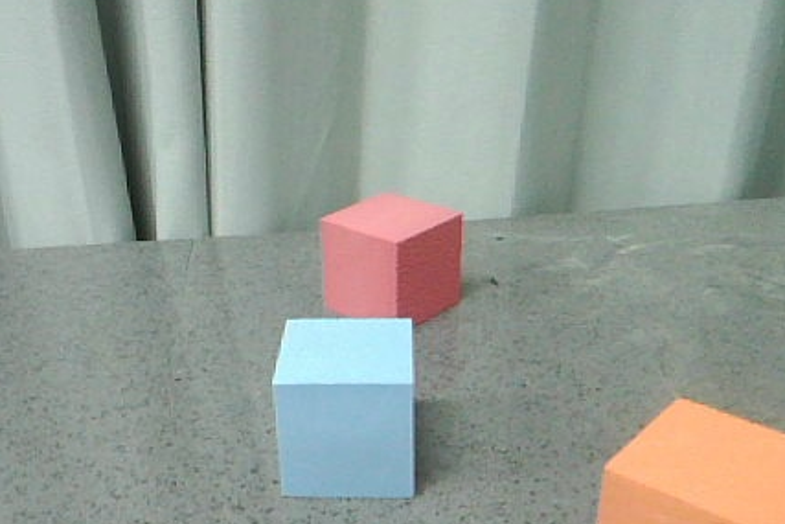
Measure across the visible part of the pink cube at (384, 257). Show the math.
Real size ≈ 8.3 cm
Edge pixels: (325, 255), (461, 260)
Apparent size = √((461 − 325)² + (260 − 255)²) = 136 px
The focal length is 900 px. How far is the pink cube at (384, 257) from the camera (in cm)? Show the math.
Distance from the camera = focal length × real size / apparent size = 900 × 8.3 / 136 = 54.9 cm
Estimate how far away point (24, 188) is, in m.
0.674
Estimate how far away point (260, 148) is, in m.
0.658
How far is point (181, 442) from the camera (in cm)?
45.4
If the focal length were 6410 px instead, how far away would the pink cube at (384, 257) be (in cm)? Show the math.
Distance from the camera = focal length × real size / apparent size = 6410 × 8.3 / 136 = 391.2 cm
